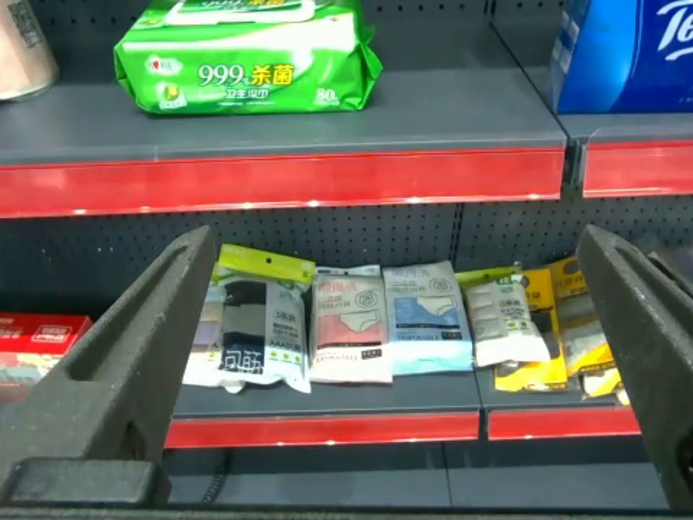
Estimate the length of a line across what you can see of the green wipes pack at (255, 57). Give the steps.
Real size ≈ 20.3 cm
Edge pixels: (114, 57), (377, 57)
Size in the image = 377 - 114 = 263 px
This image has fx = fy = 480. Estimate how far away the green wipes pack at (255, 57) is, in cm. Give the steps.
Distance from the camera = focal length × real size / size in the image = 480 × 20.3 / 263 = 37.0 cm
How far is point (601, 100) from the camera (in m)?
0.38
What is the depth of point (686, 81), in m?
0.37
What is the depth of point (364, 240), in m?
0.80
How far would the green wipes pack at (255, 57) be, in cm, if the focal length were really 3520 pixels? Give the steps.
Distance from the camera = focal length × real size / size in the image = 3520 × 20.3 / 263 = 271.7 cm
